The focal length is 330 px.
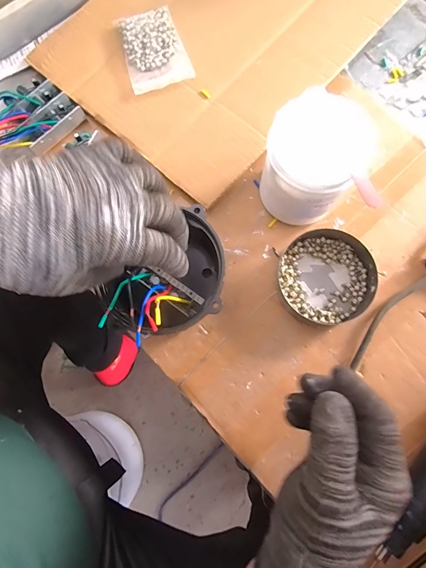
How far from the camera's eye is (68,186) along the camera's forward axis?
210mm

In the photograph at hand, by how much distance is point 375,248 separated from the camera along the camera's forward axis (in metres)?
0.40

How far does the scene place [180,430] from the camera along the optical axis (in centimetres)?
88.3

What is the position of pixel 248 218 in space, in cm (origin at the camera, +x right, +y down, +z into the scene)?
(4.4, -8.2, 41.2)

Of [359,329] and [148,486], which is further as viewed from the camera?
[148,486]

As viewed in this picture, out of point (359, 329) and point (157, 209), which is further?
point (359, 329)

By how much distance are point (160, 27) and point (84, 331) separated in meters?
0.53

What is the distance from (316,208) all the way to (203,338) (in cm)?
18.8

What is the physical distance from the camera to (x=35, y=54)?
1.512 feet

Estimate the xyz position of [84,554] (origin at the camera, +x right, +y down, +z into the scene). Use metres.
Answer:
(-0.128, 0.269, 0.331)

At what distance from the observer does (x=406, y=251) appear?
1.292 ft

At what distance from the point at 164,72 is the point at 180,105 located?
0.180ft

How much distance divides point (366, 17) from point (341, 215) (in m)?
0.28

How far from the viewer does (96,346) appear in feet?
2.38

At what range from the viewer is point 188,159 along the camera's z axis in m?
0.41

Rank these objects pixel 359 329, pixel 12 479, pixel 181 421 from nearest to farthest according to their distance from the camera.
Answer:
pixel 12 479 → pixel 359 329 → pixel 181 421

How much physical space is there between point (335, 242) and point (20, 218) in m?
0.32

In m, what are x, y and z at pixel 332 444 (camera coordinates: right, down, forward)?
(0.074, 0.100, 0.206)

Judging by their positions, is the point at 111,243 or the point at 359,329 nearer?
the point at 111,243

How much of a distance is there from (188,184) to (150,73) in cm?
16.4

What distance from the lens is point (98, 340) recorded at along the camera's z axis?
717mm

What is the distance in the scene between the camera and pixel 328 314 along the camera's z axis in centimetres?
37.0

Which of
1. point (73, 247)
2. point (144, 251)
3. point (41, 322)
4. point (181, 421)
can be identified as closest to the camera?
point (73, 247)
